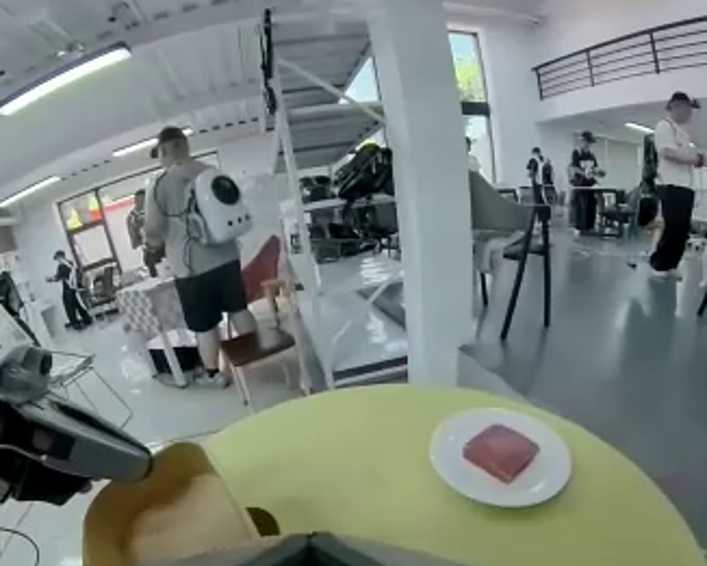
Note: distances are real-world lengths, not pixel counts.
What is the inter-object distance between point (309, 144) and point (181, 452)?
7.080ft

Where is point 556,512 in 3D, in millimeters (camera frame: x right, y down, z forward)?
(191, 192, 225)

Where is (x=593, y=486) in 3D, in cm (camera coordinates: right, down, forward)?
(24.2, 18.0, 24.3)

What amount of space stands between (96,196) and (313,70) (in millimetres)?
4213

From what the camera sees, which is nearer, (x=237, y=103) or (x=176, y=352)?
(x=176, y=352)

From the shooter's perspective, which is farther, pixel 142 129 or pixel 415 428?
pixel 142 129

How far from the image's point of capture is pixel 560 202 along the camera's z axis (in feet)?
18.279

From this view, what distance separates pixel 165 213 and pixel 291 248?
1.498 metres

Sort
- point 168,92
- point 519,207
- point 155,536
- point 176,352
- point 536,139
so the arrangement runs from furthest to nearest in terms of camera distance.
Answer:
point 536,139 → point 168,92 → point 176,352 → point 519,207 → point 155,536

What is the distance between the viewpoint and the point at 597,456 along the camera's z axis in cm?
27.9

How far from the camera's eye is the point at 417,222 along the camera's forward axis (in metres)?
1.321

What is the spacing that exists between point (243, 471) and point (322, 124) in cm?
172.2

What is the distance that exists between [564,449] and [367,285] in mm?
1326

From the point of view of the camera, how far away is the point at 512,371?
3.998 feet

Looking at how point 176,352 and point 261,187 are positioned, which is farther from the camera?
point 261,187

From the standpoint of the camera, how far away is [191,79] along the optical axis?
3.182m

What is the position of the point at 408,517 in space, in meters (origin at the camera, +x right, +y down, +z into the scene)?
(0.056, 0.207, 0.246)

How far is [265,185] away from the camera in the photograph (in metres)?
4.941

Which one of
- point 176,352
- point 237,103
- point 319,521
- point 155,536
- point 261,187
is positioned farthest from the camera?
point 261,187

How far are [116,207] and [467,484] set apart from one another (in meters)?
5.558

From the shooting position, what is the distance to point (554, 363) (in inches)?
48.85

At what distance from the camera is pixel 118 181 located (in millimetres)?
4212

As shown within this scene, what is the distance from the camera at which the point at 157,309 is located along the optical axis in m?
1.880
